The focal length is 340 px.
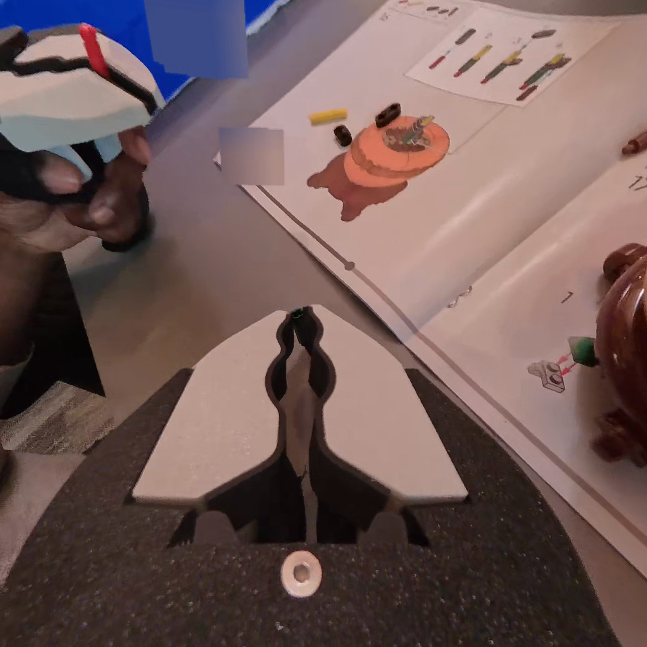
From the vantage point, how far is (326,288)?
171mm

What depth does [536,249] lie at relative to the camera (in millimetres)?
144

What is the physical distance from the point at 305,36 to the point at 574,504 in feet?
1.094

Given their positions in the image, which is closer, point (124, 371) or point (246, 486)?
point (246, 486)

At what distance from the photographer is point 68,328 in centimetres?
32.2

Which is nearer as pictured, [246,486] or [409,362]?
[246,486]

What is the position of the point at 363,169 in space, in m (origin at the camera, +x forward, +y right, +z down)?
(0.193, 0.021, -0.084)

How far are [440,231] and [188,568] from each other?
0.506 ft

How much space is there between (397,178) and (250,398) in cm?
14.6

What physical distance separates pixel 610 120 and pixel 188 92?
307 millimetres

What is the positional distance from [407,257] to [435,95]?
0.350ft

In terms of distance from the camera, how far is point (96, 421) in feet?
3.738

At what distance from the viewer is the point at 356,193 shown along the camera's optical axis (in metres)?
0.187

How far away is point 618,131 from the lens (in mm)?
152

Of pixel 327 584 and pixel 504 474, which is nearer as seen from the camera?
pixel 327 584

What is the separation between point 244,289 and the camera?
18.8 centimetres

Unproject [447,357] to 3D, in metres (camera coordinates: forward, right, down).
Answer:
(0.137, 0.049, 0.014)

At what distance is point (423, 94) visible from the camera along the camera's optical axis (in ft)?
0.665

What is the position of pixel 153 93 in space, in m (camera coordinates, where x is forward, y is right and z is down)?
(0.123, -0.061, -0.082)

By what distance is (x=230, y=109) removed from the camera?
0.268 m

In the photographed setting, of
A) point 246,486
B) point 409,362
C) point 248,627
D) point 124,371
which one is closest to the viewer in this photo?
point 248,627

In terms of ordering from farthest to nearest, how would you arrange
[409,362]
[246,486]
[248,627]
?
[409,362] → [246,486] → [248,627]
